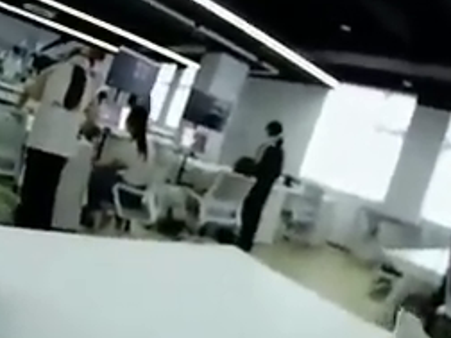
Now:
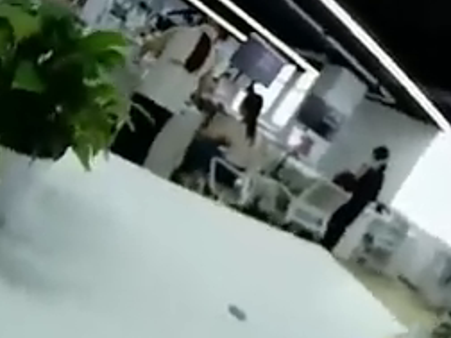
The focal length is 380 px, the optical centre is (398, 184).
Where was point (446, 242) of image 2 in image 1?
[363, 196]
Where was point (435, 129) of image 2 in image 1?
[325, 89]
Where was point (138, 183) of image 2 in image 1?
[45, 249]
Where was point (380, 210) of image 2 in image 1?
[289, 183]
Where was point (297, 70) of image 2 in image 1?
[178, 68]
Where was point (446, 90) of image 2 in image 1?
[326, 49]
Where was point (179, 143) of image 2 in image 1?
[80, 181]
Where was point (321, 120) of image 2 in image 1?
[208, 113]
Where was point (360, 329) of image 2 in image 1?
[287, 321]
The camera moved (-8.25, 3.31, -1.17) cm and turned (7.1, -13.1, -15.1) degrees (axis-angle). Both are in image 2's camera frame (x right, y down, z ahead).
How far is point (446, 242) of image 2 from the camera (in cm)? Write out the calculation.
Same point in image 1: (363, 196)
Lens distortion: small
Without the rotation = (363, 196) rotated by (-7.1, 13.1, 15.1) degrees = (441, 245)
Disparity in x = 441 − 446 = -5 px, too small to triangulate
Depth ≈ 542.2 cm
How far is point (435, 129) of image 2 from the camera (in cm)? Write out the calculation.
Same point in image 1: (325, 89)
Lens distortion: small
Without the rotation = (325, 89) rotated by (-7.1, 13.1, 15.1) degrees = (433, 134)
Disparity in y = 134 − 129 = 5 px, too small to triangulate
Depth ≈ 637.2 cm
